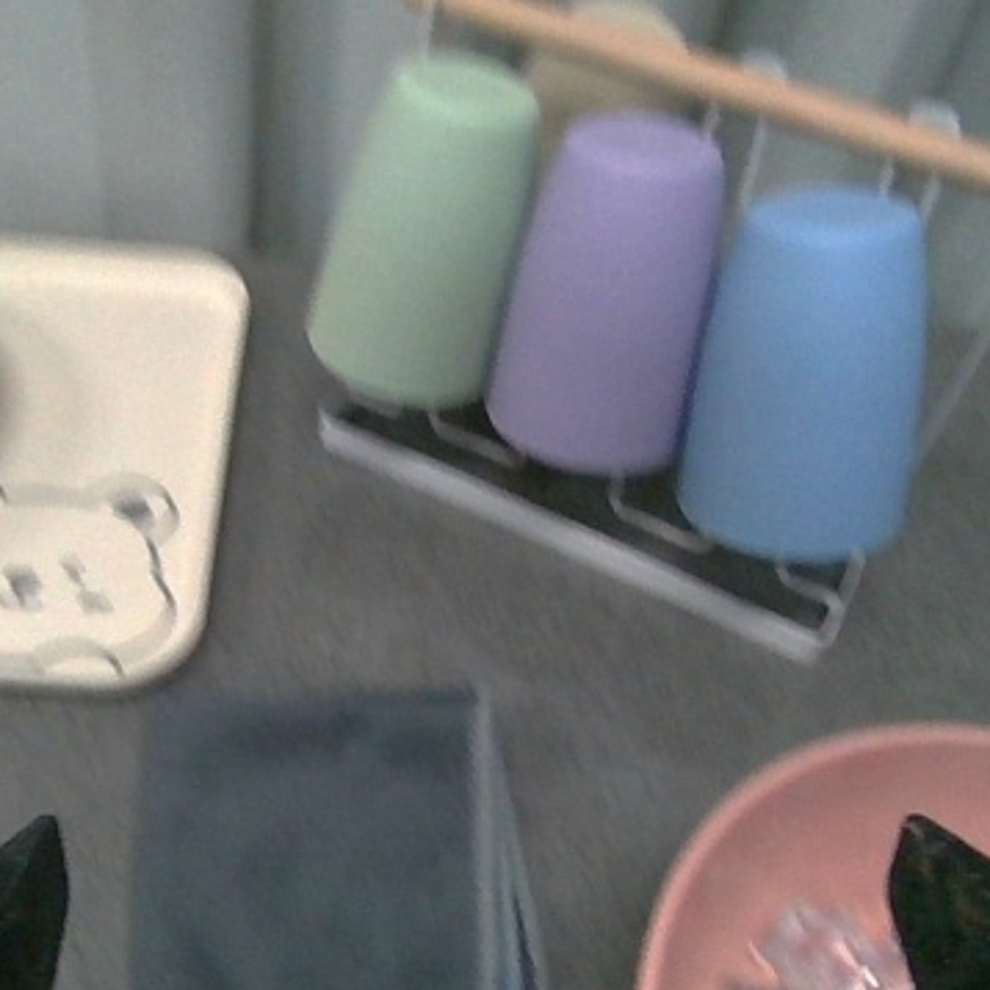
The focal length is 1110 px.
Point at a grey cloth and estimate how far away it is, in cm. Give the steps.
Position in the image: (324, 880)
Edge pixels: (130, 898), (525, 881)
Apparent size = √((525 - 130)² + (898 - 881)²) = 395 px
True size ≈ 12.4 cm
Distance = focal length × true size / apparent size = 1110 × 12.4 / 395 = 34.8 cm
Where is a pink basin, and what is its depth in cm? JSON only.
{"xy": [800, 830], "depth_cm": 29.6}
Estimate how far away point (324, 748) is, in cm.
37.5
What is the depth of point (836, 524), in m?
0.373
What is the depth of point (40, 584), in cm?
42.4
